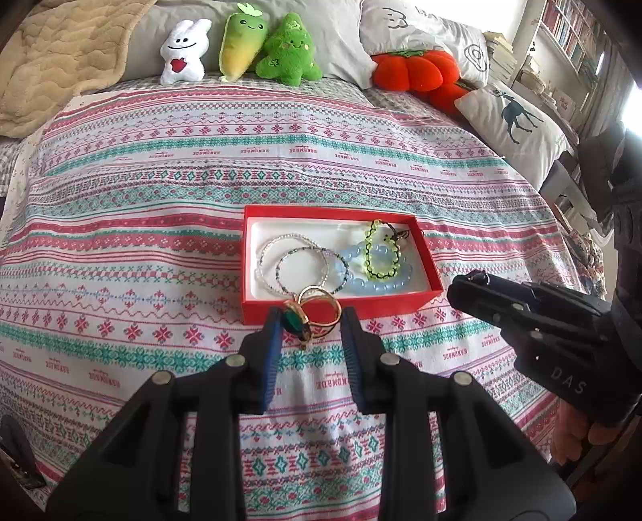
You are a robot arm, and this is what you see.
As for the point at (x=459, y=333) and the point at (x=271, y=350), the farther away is the point at (x=459, y=333).
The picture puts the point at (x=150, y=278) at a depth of 0.193 m.
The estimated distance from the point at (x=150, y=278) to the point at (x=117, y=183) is 0.151 m.
